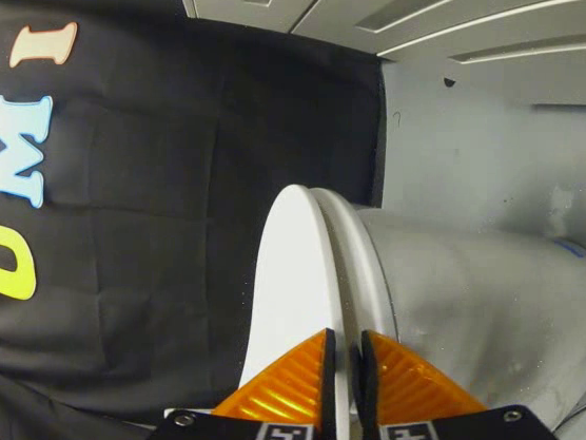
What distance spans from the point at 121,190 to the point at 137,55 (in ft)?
1.540

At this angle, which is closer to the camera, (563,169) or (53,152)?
(563,169)

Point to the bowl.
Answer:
(493, 311)

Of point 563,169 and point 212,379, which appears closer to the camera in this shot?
point 563,169

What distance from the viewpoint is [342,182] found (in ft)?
3.659

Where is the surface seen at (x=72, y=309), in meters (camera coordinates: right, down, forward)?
(-0.721, 0.343, 0.915)

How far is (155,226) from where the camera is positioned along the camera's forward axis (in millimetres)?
965

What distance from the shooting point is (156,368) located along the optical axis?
0.997m

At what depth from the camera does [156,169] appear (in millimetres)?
946

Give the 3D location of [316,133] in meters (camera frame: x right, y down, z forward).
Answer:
(0.071, -0.315, 1.069)

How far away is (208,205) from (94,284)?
0.471 m

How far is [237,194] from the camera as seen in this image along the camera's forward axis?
1022 mm

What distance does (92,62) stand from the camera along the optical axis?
2.741ft

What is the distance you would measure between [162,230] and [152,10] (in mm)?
805

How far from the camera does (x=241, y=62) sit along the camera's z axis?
0.968 m

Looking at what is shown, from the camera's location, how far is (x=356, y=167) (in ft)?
3.694

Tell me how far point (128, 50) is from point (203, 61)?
258 millimetres

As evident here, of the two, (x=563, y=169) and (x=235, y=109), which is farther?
(x=235, y=109)
